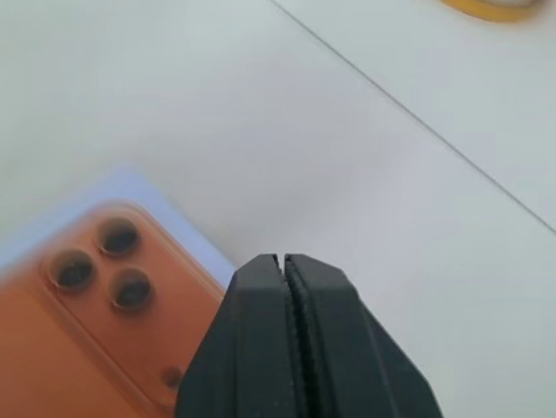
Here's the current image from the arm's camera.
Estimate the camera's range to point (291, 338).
73 mm

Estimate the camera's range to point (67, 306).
185 mm

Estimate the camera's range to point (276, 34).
301 mm

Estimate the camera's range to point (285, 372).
64 mm

